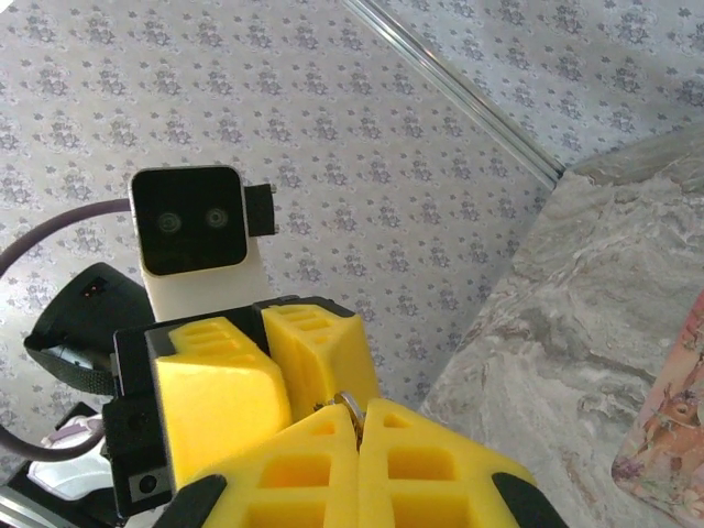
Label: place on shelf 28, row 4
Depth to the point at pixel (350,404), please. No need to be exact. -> Approx. 4 inches.
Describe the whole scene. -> Yellow gripper fingers fill the bottom of the view, in front of a pale surface with a small repeating floral pattern. A white and black device with two round lenses and some dark gear are on the left. On the right is a grey marbled surface with part of a pink, patterned item at its edge.
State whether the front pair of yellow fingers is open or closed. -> The front fingers are closed or nearly closed together.
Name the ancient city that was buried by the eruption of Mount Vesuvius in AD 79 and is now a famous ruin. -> Pompeii was buried by that eruption.
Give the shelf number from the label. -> Shelf 28
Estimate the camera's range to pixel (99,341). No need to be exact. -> Approx. 8 inches.
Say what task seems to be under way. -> The gripper seems to be holding or moving a small metal item, though the goal isn't clear.
